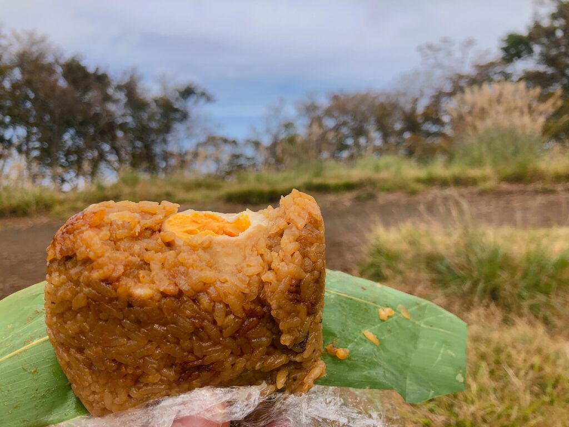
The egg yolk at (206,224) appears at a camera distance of 5.5 inches.
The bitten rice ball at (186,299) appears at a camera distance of 4.8 inches.
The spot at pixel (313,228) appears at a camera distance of 5.0 inches.
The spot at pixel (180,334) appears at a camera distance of 4.8 inches.
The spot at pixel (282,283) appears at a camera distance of 4.9 inches.
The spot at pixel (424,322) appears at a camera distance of 7.5 inches.
